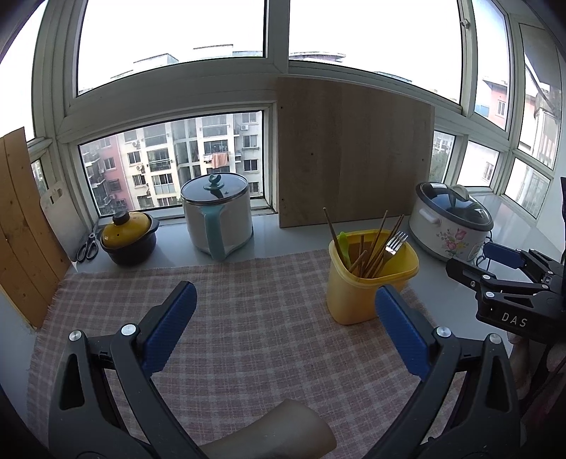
What is the Euclidean distance between the cloth near (x=248, y=300) and the holder near (x=367, y=283)?
(a) 466mm (b) 119mm (c) 236mm (d) 922mm
Answer: (c) 236mm
Which is nearer in depth, the cloth near (x=248, y=300) or the fork near (x=394, y=244)?
(a) the fork (b) the cloth
Answer: (a) the fork
Can you tell how far the holder near (x=367, y=283) is from the camera?
(a) 59mm (b) 586mm (c) 273mm (d) 127mm
Answer: (c) 273mm
Estimate depth: the yellow-lidded black pot near (x=129, y=238).
(a) 419mm (b) 208mm (c) 846mm (d) 1707mm
Answer: (a) 419mm
